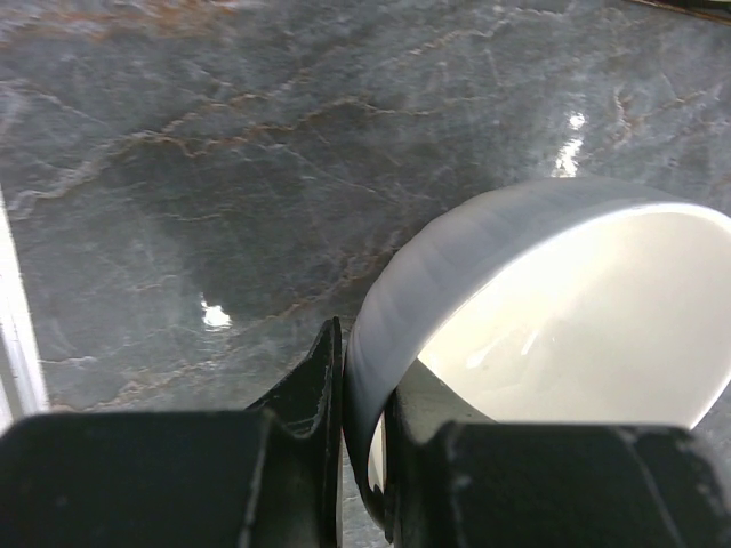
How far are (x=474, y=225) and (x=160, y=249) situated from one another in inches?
3.81

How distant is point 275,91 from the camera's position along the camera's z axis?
13.0 centimetres

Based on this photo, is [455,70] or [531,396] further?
[531,396]

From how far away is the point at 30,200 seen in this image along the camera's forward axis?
0.405ft

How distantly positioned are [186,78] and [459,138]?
8.7cm

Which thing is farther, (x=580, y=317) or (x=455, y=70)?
(x=580, y=317)

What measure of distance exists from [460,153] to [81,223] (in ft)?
0.40

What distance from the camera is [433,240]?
0.349 feet

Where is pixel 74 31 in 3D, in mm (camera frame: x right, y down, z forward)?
(-75, -61, 111)

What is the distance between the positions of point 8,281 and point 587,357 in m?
0.19

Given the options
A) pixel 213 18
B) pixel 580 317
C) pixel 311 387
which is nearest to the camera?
pixel 311 387

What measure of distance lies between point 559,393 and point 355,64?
5.35 inches

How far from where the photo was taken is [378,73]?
136mm

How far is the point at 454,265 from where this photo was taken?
9.5 cm

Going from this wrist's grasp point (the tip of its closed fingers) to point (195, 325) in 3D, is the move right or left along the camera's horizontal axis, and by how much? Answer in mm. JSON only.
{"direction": "left", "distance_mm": 58}

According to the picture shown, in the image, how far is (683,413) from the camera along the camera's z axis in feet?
0.47

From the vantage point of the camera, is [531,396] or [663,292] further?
[531,396]

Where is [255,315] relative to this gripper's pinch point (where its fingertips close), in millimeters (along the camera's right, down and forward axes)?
(-39, -5, 8)

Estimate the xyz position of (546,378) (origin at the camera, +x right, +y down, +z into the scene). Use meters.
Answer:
(0.067, 0.039, 0.170)

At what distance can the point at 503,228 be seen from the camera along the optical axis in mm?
95

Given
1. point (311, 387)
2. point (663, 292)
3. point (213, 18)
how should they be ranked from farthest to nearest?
1. point (663, 292)
2. point (213, 18)
3. point (311, 387)

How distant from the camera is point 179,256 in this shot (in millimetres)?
141

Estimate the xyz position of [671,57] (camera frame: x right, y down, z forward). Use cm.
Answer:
(11.0, -8.0, 16.3)

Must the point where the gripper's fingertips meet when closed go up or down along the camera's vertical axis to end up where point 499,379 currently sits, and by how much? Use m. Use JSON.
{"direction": "down", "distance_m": 0.022}

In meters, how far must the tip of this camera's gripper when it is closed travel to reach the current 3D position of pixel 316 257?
0.03

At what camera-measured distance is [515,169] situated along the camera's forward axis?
16.3cm

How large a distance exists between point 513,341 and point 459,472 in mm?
149
